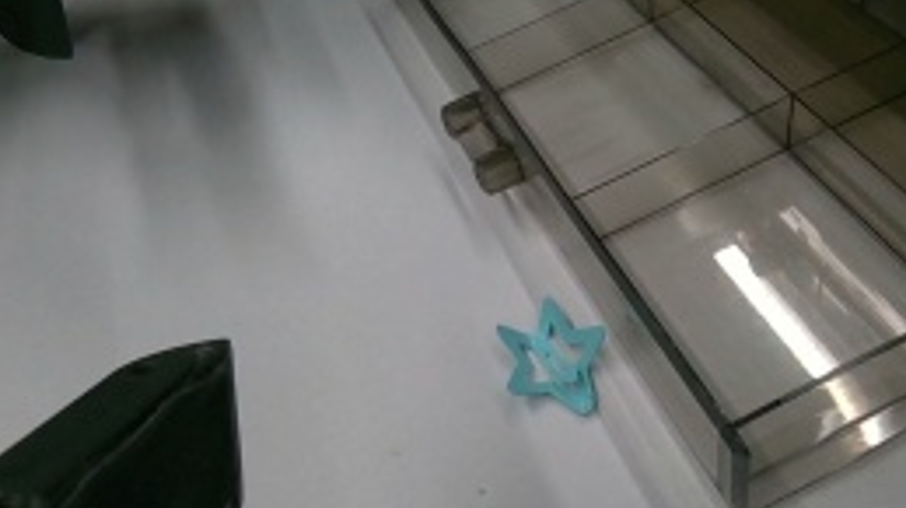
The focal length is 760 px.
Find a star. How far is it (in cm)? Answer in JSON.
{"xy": [557, 348], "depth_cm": 17.9}
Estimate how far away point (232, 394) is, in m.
0.08
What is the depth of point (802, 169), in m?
0.20
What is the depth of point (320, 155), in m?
0.24
